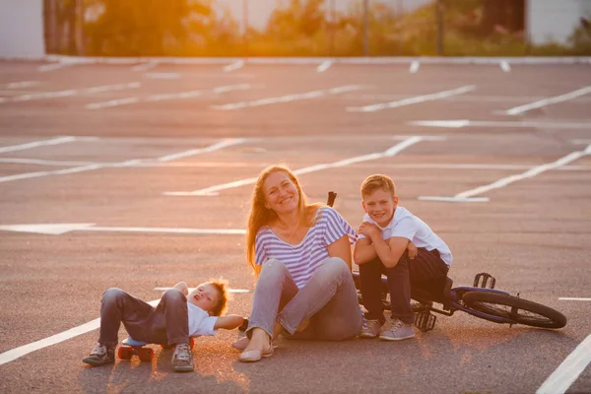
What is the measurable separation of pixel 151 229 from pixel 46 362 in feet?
17.9

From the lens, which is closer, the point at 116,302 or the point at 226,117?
the point at 116,302

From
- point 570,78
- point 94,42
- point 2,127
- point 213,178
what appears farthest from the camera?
point 94,42

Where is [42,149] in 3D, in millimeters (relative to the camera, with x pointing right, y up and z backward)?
(-4612, 872, -21109)

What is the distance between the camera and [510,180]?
17.0m

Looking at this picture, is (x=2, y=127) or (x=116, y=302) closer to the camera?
(x=116, y=302)

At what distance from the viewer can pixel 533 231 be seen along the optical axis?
12.5 m

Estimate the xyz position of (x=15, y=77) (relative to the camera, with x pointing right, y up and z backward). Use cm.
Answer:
(-816, 348, -3366)

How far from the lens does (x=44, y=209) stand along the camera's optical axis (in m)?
14.2

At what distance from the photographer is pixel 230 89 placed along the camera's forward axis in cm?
3119

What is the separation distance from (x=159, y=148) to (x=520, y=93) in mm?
12408

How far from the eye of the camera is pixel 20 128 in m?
24.3

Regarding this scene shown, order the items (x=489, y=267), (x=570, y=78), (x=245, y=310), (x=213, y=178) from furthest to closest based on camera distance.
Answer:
(x=570, y=78)
(x=213, y=178)
(x=489, y=267)
(x=245, y=310)

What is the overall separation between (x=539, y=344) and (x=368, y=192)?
151 cm

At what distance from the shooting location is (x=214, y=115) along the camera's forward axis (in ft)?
87.2

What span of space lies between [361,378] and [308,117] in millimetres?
19677

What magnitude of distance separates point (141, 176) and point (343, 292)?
404 inches

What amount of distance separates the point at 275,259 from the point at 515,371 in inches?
67.4

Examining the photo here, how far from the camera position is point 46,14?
129 feet

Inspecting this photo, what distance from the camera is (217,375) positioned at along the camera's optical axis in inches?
272

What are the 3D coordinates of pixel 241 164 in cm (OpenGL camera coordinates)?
(-89, 54, -1909)

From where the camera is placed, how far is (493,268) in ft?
34.1

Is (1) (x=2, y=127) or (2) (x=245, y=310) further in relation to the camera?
(1) (x=2, y=127)
